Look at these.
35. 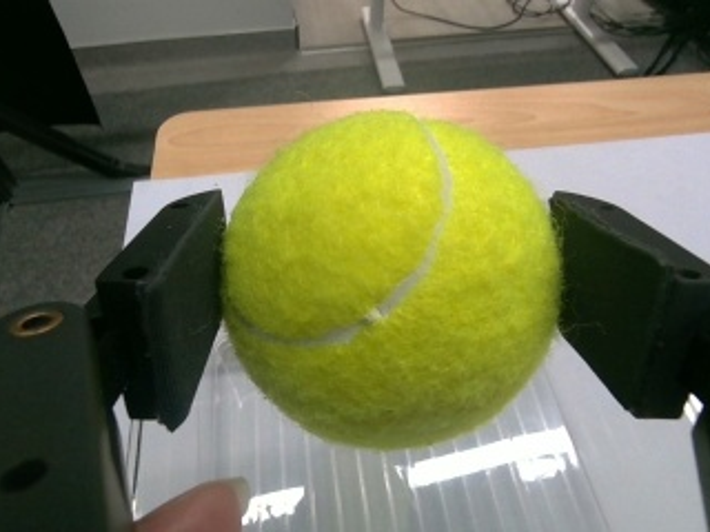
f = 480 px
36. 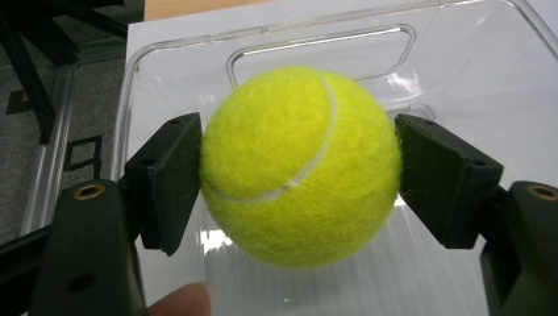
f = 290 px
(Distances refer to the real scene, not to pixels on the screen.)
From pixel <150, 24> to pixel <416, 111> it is twenty-two centimetres.
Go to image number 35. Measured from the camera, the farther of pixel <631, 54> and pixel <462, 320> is pixel <631, 54>.
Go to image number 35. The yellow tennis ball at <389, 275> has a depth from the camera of eight centimetres.
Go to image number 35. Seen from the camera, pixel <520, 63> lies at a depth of one hundred sixty-eight centimetres.
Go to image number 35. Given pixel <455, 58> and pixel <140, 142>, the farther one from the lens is pixel <455, 58>.
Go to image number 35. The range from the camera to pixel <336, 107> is thirty-nine centimetres.
